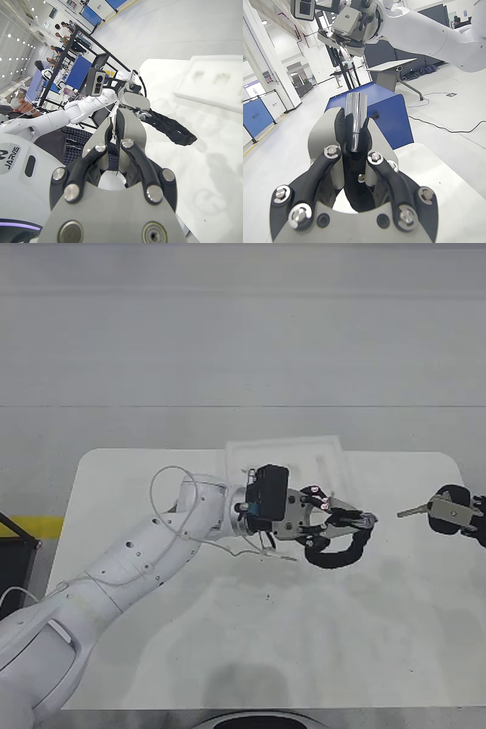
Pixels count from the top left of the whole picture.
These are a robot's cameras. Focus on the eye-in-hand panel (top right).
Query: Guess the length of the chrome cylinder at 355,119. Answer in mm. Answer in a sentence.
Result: The object referred to as the chrome cylinder at 355,119 is roughly 52 mm long.
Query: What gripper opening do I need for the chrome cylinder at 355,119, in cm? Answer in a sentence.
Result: The real width of the chrome cylinder at 355,119 is roughly 1.6 cm.
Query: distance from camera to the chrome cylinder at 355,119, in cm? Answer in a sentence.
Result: The range from the camera to the chrome cylinder at 355,119 is 12.0 cm.
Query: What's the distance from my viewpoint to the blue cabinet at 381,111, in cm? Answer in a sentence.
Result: The estimated depth of the blue cabinet at 381,111 from the camera is 64.1 cm.
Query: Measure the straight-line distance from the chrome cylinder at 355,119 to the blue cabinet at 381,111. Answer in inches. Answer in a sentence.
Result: The distance of the chrome cylinder at 355,119 from the blue cabinet at 381,111 is about 21.1 in.
